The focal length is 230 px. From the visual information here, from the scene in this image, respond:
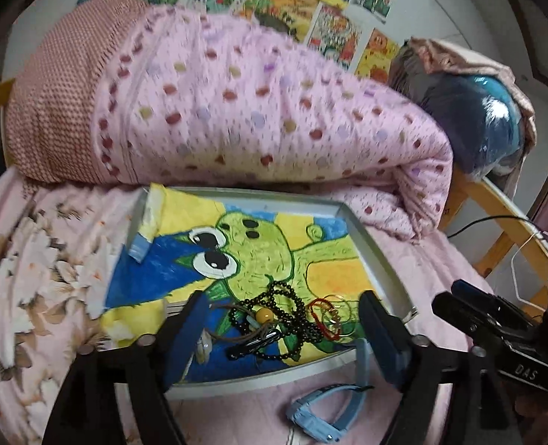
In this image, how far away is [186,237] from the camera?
0.285 meters

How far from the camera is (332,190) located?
42.9cm

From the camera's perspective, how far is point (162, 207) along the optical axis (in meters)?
0.278

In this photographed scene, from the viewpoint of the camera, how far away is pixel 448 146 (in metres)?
0.339

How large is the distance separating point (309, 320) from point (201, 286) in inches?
5.10

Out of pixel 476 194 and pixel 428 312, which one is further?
pixel 476 194

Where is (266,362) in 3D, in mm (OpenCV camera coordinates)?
(-9, 135, 192)

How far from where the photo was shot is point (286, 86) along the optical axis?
11.08 inches

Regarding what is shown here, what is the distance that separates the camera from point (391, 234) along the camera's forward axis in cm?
44.2

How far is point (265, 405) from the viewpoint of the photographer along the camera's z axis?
15.9 centimetres

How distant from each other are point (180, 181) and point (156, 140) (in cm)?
8.3

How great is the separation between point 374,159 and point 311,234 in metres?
0.160

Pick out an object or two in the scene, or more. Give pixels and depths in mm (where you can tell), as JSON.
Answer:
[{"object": "blue watch", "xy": [317, 418], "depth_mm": 132}, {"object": "shallow tray", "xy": [376, 258], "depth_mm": 339}, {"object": "bed rail", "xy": [503, 220]}]

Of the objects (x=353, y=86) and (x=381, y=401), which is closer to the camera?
(x=381, y=401)

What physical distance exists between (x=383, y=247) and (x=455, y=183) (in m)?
0.316

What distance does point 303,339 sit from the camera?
22.0 centimetres

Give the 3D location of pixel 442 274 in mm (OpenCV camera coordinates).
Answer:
(345, 103, 368)

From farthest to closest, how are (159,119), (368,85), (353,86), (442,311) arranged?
(368,85), (353,86), (159,119), (442,311)
